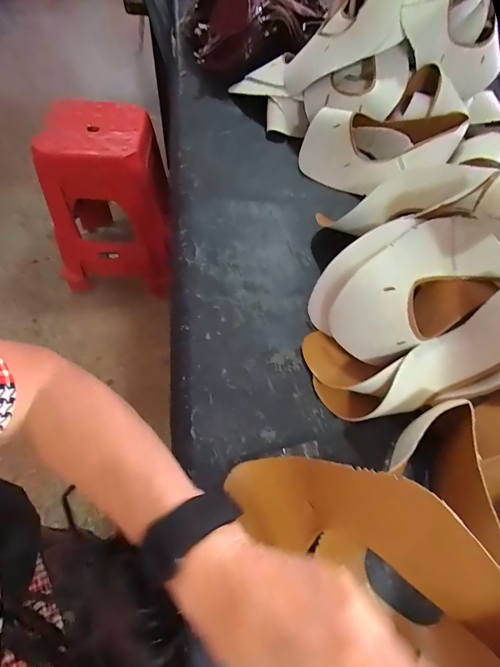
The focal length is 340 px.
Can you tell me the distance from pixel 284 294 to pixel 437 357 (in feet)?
0.65

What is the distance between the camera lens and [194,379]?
387 mm

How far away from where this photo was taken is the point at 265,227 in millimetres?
535

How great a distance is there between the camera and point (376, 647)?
6.06 inches

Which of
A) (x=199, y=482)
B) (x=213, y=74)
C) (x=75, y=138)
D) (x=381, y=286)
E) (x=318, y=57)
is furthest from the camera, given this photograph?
(x=75, y=138)

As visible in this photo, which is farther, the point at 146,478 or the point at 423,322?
the point at 423,322

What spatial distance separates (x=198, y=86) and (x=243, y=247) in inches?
18.53

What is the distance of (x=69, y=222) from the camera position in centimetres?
127.9

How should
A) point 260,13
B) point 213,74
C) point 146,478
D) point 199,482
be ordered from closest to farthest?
point 146,478 < point 199,482 < point 260,13 < point 213,74

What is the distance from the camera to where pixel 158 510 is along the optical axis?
0.20 m

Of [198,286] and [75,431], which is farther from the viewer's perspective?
[198,286]

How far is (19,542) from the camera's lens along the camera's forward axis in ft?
1.01

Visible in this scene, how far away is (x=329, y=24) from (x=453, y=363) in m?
0.60

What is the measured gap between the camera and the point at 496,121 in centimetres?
63.7

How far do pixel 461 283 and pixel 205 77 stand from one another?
70.1cm

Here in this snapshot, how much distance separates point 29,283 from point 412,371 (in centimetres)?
169.2

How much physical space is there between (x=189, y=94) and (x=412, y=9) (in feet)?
1.41

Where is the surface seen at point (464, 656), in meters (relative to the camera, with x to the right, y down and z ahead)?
(0.166, 0.249, 0.265)

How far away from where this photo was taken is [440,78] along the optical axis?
0.53 metres

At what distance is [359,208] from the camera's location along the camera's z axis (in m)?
0.44

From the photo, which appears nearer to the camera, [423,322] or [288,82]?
[423,322]

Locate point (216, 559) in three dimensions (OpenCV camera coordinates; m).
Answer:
(-0.018, 0.118, 0.179)

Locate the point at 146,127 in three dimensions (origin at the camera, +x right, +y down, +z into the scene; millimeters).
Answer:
(-333, -662, 1102)
